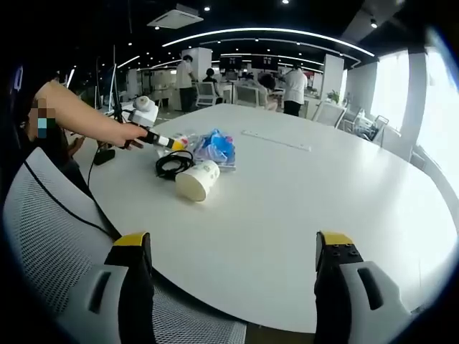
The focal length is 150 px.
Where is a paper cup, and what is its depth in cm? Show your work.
Location: (195, 182)
Edges: (191, 167), (206, 196)
Apparent span = √((206 − 191)² + (196 − 167)²) = 33 px
Actual span ≈ 6.5 cm
Distance from the camera = focal length × actual span ÷ apparent span = 150 × 6.5 ÷ 33 = 29.5 cm
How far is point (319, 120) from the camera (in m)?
1.399
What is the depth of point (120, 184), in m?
0.333
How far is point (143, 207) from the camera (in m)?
0.281
